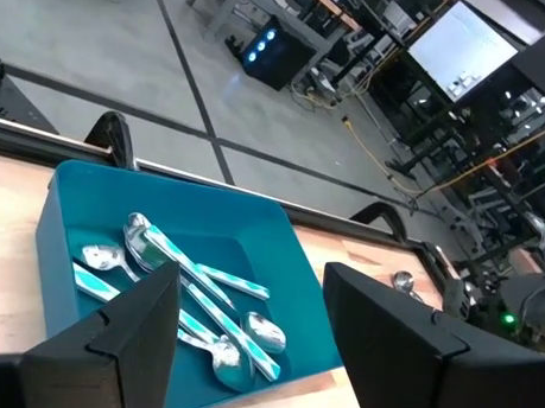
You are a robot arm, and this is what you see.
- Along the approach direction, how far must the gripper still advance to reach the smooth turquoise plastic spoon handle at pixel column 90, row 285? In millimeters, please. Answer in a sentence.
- For the fingertips to be even with the smooth turquoise plastic spoon handle at pixel column 90, row 285, the arm must advance 160 mm.
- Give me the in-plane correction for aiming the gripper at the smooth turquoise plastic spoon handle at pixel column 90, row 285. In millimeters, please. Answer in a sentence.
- To line the gripper up with the smooth turquoise plastic spoon handle at pixel column 90, row 285, it should move 108 mm left and 97 mm down.
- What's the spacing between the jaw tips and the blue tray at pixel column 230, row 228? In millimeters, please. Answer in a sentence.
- From the end effector fingertips to the blue tray at pixel column 230, row 228 it is 324 mm.
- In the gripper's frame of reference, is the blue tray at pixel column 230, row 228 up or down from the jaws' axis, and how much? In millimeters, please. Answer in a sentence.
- The gripper's vertical error to the blue tray at pixel column 230, row 228, expressed in its own frame, is 109 mm down.
